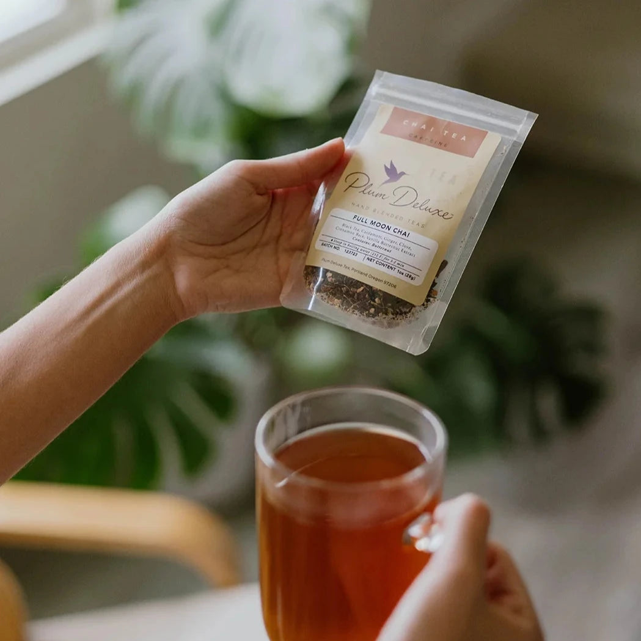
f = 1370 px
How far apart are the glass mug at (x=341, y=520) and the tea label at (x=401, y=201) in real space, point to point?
Going straight from the glass mug at (x=341, y=520) to the tea label at (x=401, y=201) covers 15.4 cm.

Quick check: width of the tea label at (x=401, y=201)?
The physical width of the tea label at (x=401, y=201) comes out to 5.8 cm.

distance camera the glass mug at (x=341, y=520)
Measured from the camera, the glass mug at (x=341, y=520) is 57.1 cm away.

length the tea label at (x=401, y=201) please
The span of the tea label at (x=401, y=201) along its longest direction is 8.6 cm.

